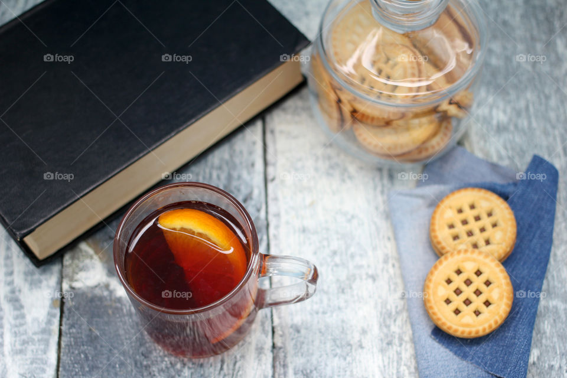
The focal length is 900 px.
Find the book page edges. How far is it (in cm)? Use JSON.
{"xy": [160, 162], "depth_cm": 60.9}
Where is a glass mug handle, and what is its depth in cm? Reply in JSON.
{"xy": [287, 271], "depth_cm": 53.2}
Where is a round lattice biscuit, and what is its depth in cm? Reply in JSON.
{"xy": [468, 293], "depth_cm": 57.4}
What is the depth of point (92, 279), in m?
0.602
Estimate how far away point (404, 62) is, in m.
0.584
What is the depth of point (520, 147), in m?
0.644
